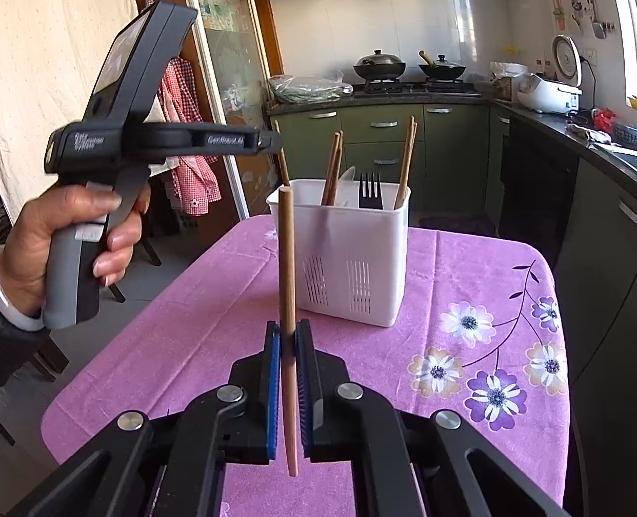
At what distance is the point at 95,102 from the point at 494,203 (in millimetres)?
1890

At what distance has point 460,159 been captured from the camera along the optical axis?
163.2 centimetres

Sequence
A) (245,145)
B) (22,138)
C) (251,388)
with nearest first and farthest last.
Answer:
1. (251,388)
2. (245,145)
3. (22,138)

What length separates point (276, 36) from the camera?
1786mm

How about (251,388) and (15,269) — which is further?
(15,269)

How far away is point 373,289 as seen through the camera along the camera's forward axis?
0.33 metres

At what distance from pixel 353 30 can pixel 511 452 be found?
7.463 feet

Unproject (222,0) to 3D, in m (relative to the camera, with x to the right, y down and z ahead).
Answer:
(-0.422, -1.260, 1.102)

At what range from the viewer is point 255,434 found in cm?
6.7

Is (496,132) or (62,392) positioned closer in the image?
(62,392)

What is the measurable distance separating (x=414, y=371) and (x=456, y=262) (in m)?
0.21

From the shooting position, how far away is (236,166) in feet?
4.21

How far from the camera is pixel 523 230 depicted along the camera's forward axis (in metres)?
1.22

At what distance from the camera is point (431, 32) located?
163.9 centimetres

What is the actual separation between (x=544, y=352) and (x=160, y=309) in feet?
1.74

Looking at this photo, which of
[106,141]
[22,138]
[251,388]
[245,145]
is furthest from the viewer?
[22,138]

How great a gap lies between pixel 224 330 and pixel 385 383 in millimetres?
215

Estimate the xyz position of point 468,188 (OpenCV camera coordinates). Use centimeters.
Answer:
(91.3, -41.3, 173.1)

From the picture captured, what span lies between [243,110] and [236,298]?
4.092 feet

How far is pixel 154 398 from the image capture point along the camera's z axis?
30.4 cm

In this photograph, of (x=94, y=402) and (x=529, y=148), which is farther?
(x=529, y=148)

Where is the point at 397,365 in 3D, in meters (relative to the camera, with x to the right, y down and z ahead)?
(0.087, 0.114, 0.318)

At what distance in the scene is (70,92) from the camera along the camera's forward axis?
2.250ft
